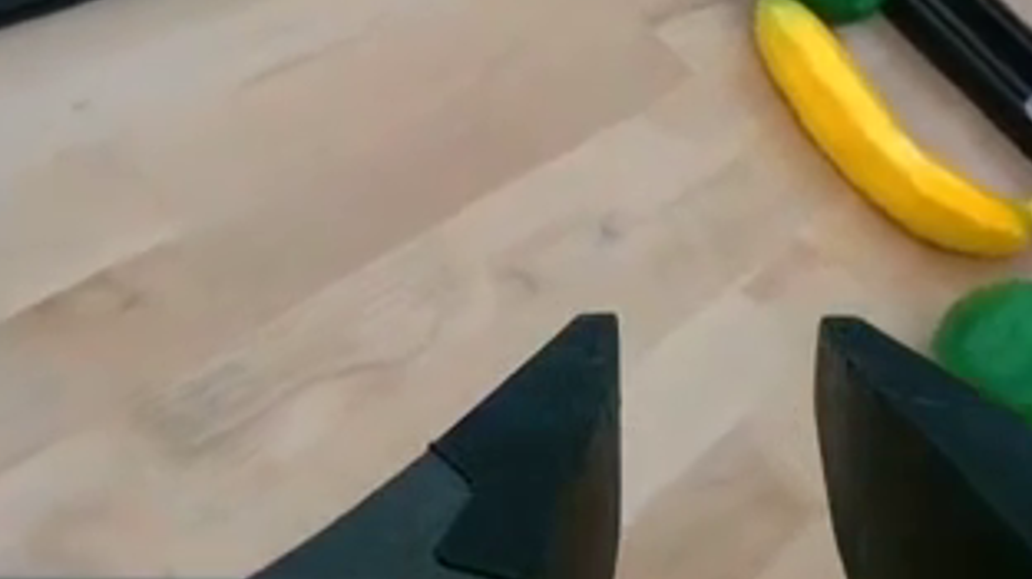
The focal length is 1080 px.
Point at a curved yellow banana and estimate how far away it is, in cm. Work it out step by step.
Pixel: (957, 216)
Edge pixels: (759, 40), (1018, 250)
Size in pixels = √((1018 − 759)² + (250 − 40)²) = 333 px
True size ≈ 16.9 cm
Distance from the camera = focal length × true size ÷ size in pixels = 1080 × 16.9 ÷ 333 = 54.8 cm
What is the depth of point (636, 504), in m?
0.40
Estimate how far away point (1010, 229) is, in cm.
53.4
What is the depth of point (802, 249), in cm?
50.8
